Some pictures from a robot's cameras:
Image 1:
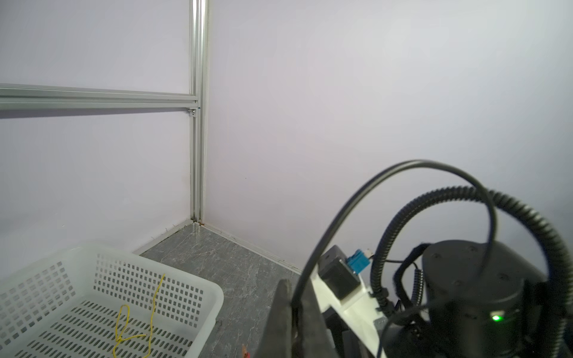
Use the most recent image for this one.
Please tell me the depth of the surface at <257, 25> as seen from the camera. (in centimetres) 52.3cm
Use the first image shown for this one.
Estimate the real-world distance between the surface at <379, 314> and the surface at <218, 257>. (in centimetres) 51.6cm
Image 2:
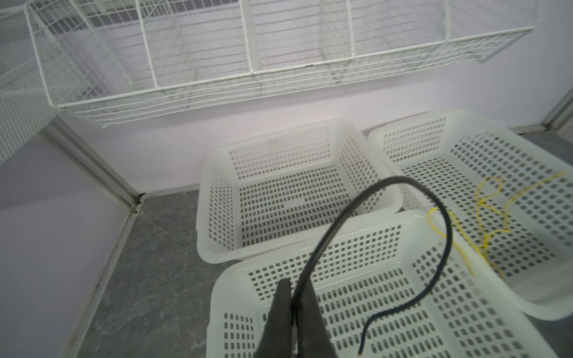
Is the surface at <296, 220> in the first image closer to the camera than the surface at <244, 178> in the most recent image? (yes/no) No
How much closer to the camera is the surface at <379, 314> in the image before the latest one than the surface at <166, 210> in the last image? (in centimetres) 32.4cm
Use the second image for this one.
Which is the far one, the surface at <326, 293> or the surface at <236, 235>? The surface at <236, 235>
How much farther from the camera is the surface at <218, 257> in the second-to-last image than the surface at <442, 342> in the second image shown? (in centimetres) 30.6cm
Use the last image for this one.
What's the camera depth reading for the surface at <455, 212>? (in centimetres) 40.8cm
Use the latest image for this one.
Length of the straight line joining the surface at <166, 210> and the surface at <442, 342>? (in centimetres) 59.9cm
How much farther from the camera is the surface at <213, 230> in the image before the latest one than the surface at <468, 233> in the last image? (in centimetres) 33.3cm
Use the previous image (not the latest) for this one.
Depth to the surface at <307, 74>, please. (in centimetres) 51.1cm
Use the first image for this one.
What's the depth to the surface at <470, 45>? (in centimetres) 39.3cm
